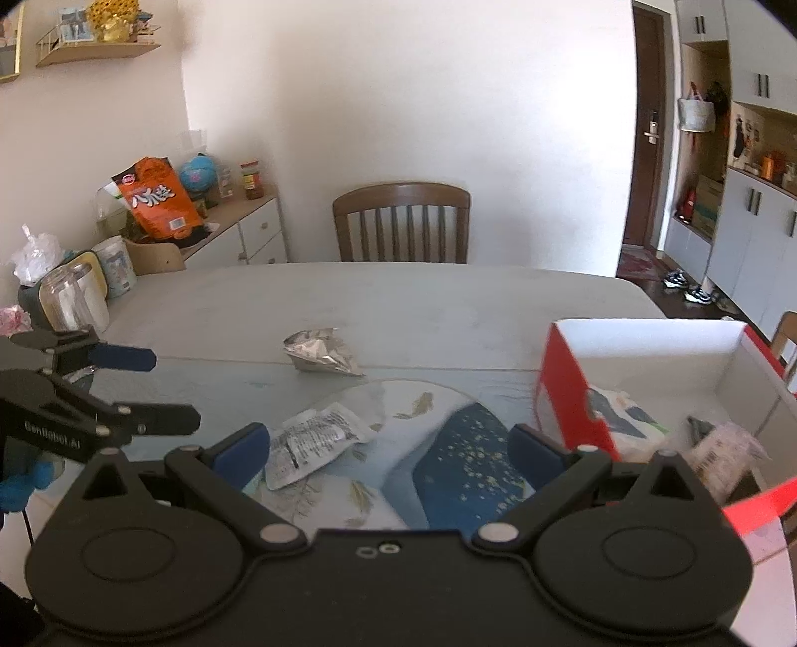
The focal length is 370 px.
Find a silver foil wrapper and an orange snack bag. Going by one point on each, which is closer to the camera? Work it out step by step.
Silver foil wrapper: at (322, 351), depth ~ 40.9 cm
Orange snack bag: at (153, 191), depth ~ 67.2 cm
Depths: 40.9 < 67.2
Closer: silver foil wrapper
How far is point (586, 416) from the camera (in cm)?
23.1
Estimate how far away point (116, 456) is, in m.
0.07
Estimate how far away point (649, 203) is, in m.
2.33
